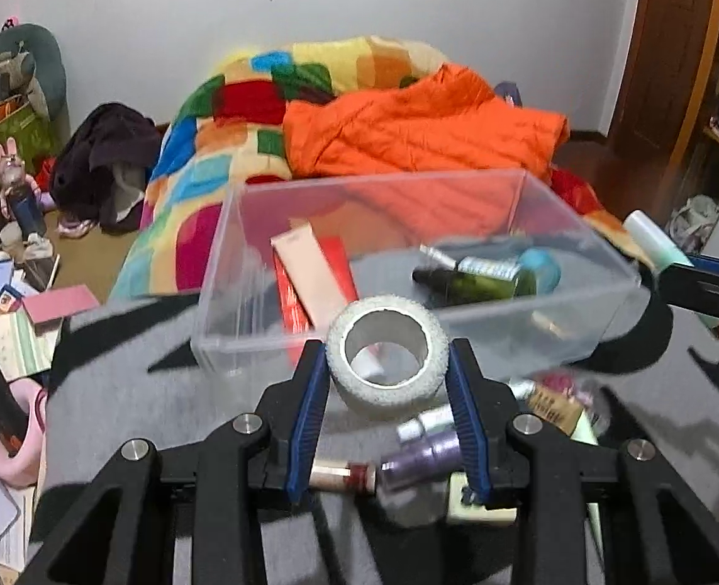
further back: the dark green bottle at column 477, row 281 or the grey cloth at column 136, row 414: dark green bottle
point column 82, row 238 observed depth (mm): 772
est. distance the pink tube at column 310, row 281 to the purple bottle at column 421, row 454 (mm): 137
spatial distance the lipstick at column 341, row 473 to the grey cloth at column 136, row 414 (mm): 134
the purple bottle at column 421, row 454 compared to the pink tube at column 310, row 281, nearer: purple bottle
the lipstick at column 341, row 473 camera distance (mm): 179
